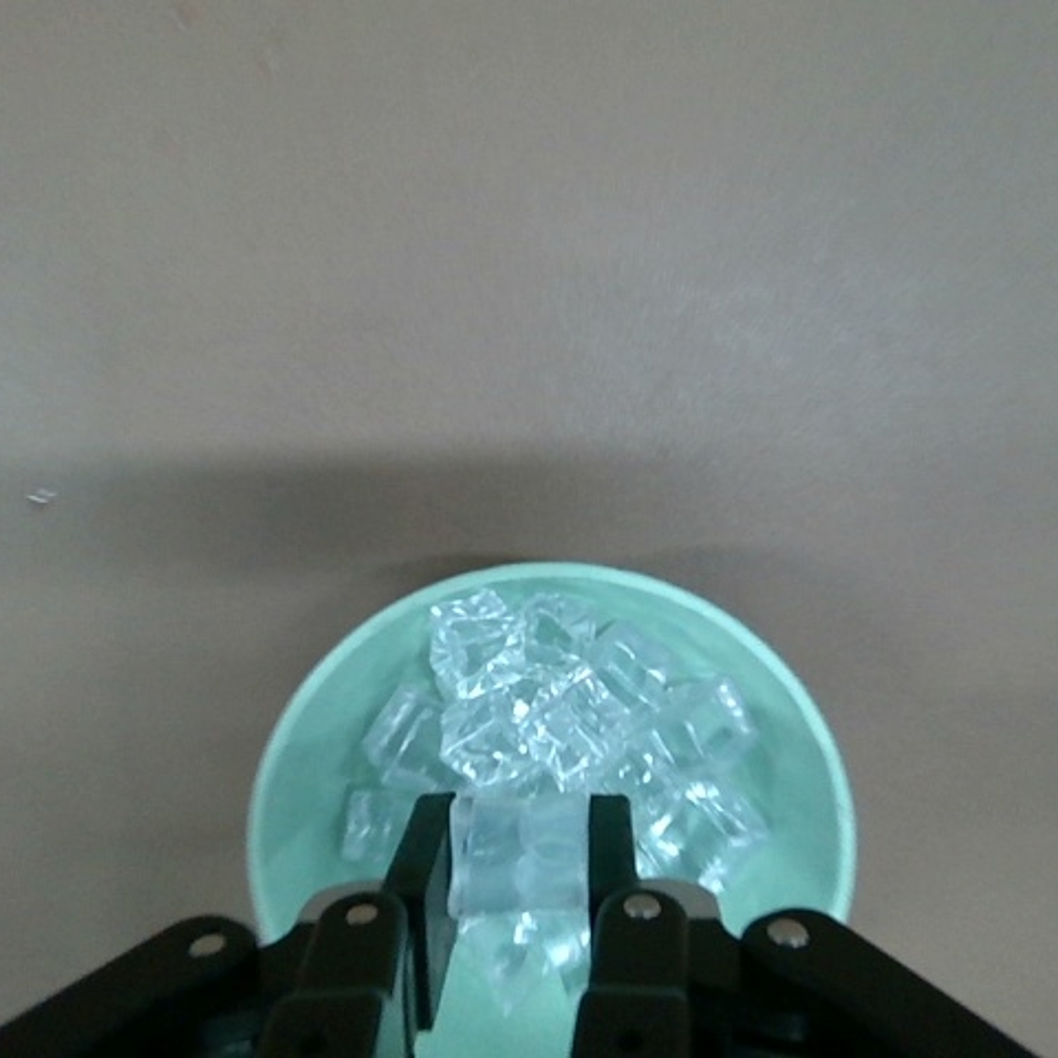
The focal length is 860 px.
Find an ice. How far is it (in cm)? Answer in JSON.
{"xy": [404, 737], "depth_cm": 21.1}
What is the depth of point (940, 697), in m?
0.238
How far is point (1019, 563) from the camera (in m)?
0.234
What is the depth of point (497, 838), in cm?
14.9
